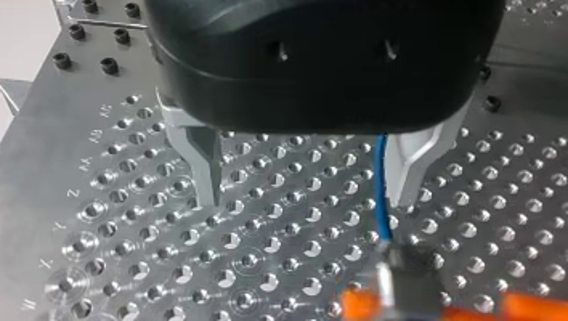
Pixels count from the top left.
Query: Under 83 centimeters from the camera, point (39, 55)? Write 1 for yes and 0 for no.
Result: 1
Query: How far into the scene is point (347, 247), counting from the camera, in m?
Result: 0.241 meters
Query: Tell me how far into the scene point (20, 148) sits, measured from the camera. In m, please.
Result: 0.262 meters
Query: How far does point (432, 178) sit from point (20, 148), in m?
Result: 0.226 meters
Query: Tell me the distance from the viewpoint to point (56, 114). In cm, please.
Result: 28.0 centimeters
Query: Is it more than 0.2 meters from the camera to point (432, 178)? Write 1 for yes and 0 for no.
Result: 1
